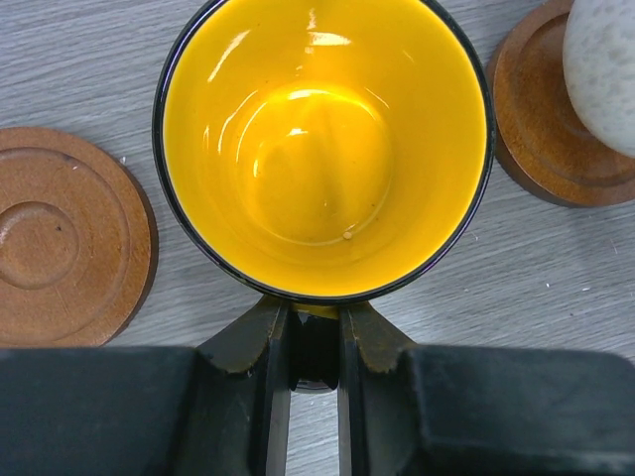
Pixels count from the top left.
Input: Between the yellow cup near column 322, row 149 and the empty brown coaster near column 60, row 238, which is further from where the shot was taken?
Output: empty brown coaster
Input: How far from the camera would you say the point at column 340, row 160 is (inches)? Digits only.
Output: 5.3
Input: At what distance from the camera does the point at column 424, row 382 appear (inches)? Digits only.
Output: 1.7
Input: Quick one: the point at column 290, row 185 nearer the lens than the point at column 159, row 283? Reply YES or NO.
Output: YES.
Input: What's farther from the viewpoint: the point at column 468, row 207 or the point at column 65, row 204?
Output: point at column 65, row 204
Input: The point at column 468, row 207 to the empty brown coaster near column 60, row 238, how far (inches)? Digits only.
Output: 7.1
Input: Tell me if the point at column 282, row 268 is nearer to the camera than 3.2 inches. Reply YES or NO.
Output: NO.
